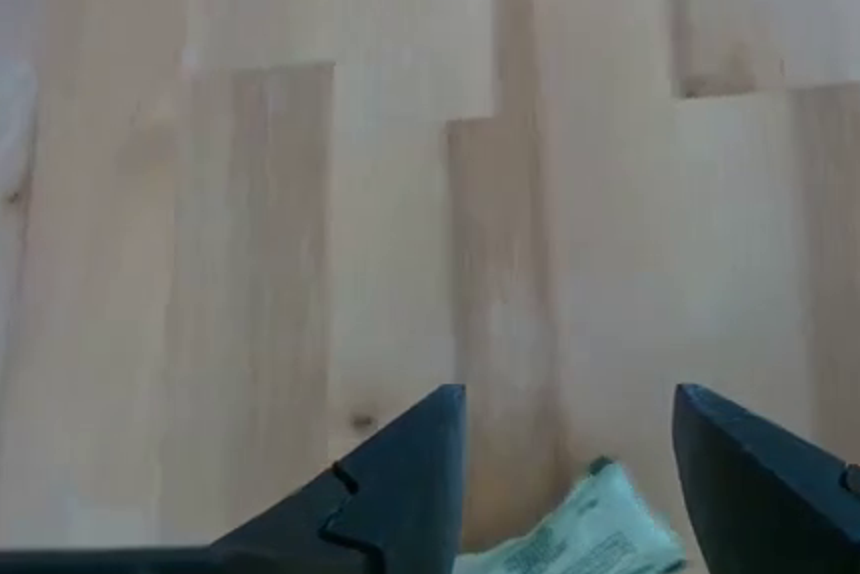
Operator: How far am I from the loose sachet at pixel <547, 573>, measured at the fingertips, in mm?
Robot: 49 millimeters.
